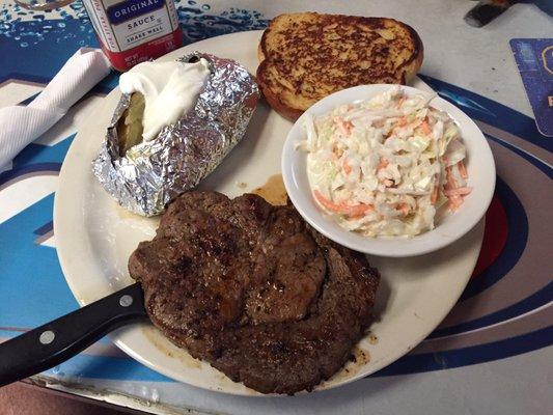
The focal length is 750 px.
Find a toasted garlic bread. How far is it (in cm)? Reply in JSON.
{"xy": [332, 56], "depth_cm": 57.1}
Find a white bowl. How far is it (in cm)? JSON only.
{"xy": [378, 244], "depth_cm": 46.0}
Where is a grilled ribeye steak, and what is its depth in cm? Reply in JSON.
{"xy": [255, 289], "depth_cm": 45.0}
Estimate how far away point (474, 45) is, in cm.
64.8
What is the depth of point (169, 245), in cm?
46.8
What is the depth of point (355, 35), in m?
0.58
